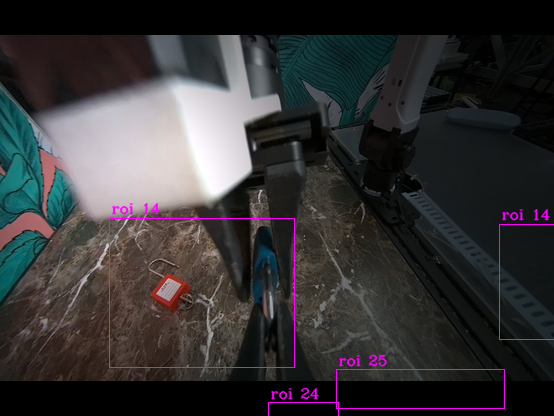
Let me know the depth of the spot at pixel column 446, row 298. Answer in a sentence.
The depth is 28.7 centimeters.

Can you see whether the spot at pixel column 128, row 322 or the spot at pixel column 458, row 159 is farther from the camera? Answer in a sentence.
The more distant is the spot at pixel column 458, row 159.

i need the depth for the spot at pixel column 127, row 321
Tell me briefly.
Close to 30.6 centimeters.

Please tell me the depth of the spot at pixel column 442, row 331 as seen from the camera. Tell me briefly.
25.8 centimeters from the camera.

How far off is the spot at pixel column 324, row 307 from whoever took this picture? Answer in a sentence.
Its depth is about 29.2 centimeters.

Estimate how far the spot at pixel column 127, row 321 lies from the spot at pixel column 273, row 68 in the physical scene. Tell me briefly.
Roughly 38.7 centimeters.

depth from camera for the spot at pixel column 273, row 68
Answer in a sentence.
The spot at pixel column 273, row 68 sits about 12.2 centimeters away.

